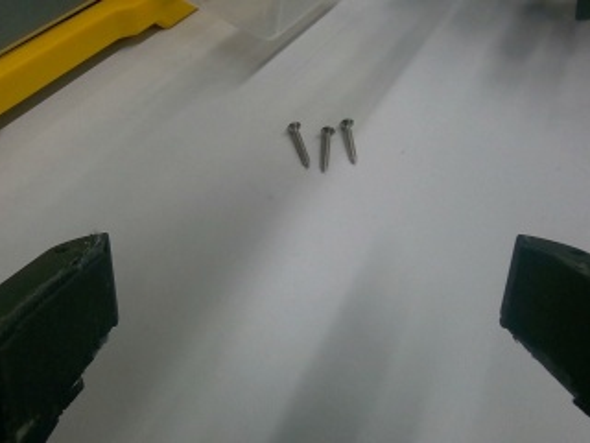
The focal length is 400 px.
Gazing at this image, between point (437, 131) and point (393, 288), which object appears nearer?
point (393, 288)

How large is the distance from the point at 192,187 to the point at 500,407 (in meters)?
0.143

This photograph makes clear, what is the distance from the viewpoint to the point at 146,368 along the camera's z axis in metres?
0.129

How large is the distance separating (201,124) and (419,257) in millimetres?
118

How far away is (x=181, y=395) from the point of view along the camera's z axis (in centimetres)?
12.6

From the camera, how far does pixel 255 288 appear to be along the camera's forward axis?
0.151 m

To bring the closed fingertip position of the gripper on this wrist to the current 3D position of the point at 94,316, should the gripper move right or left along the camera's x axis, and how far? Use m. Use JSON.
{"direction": "left", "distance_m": 0.042}

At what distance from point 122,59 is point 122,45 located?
0.046ft

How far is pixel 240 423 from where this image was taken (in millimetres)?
124

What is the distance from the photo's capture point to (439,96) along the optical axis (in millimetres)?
234

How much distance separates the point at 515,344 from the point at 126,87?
0.689ft

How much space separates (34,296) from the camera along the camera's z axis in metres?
0.061

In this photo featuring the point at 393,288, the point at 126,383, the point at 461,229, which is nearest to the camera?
the point at 126,383

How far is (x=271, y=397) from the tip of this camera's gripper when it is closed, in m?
0.054

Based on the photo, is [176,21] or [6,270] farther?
[176,21]

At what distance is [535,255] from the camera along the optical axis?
0.082 meters

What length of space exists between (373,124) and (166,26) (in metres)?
0.133

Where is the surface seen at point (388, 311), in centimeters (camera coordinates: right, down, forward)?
(3.5, 3.4, 15.3)

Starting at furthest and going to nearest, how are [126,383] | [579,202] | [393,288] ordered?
[579,202] → [393,288] → [126,383]

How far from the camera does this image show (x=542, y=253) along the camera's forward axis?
0.081 metres

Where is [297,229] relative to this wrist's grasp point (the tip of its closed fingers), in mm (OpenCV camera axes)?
(-2, -4, 54)

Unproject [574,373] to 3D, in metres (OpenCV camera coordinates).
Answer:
(0.051, 0.028, 0.075)

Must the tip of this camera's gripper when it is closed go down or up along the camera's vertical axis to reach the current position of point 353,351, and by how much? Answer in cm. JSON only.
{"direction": "down", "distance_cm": 3.8}

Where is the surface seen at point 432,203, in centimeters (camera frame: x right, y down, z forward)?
(6.2, -0.8, 18.7)

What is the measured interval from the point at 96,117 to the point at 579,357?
199 millimetres

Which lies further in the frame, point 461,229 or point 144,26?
point 144,26

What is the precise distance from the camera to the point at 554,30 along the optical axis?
29.5cm
